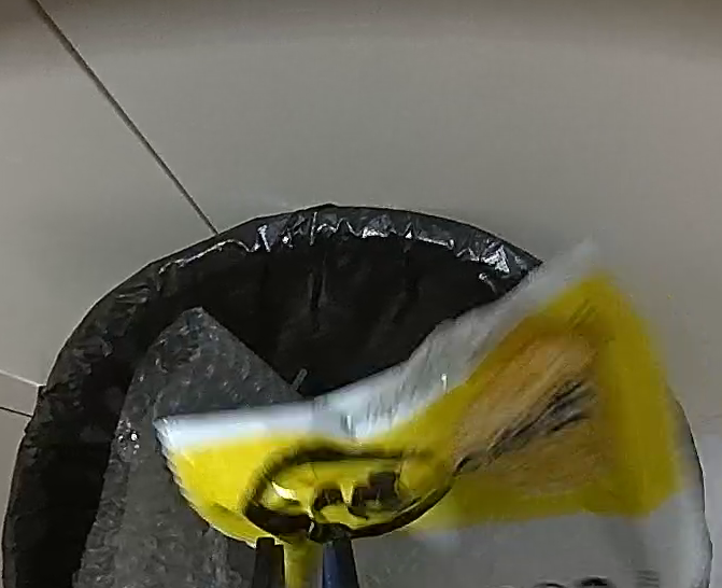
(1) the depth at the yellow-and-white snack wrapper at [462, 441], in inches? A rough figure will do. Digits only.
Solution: 4
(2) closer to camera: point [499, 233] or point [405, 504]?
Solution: point [405, 504]
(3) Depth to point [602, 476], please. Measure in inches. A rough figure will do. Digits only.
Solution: 4
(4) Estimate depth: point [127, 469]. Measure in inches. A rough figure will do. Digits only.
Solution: 10
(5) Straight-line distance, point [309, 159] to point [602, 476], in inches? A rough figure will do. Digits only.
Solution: 6
